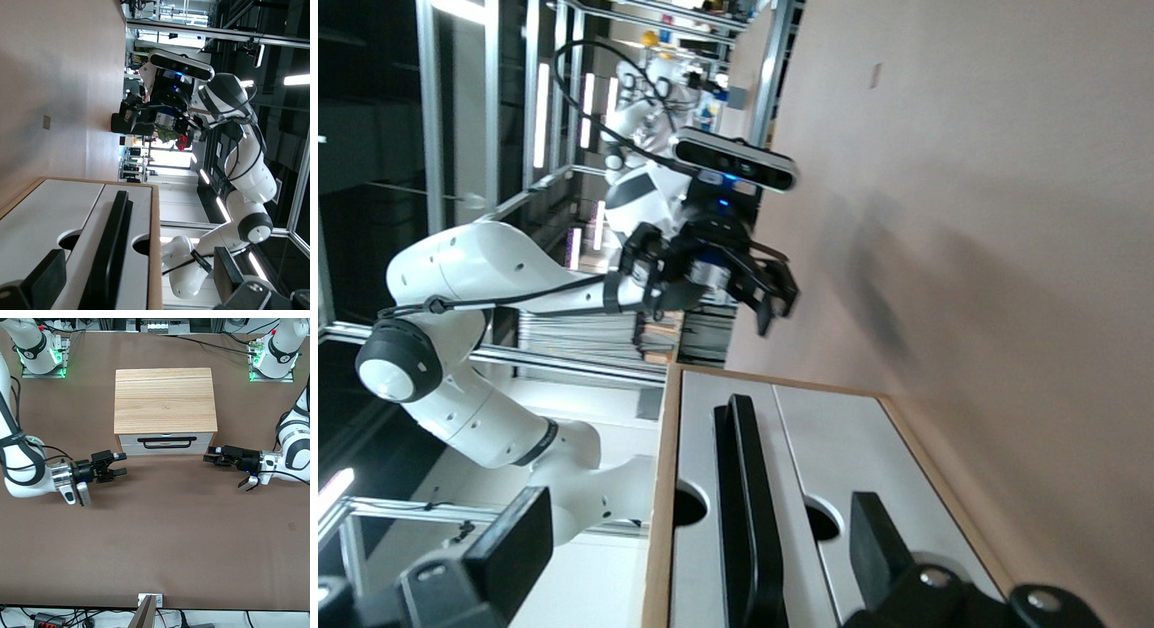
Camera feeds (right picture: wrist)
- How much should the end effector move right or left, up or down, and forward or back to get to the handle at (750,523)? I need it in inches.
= right: 0.6 / down: 1.9 / forward: 2.9
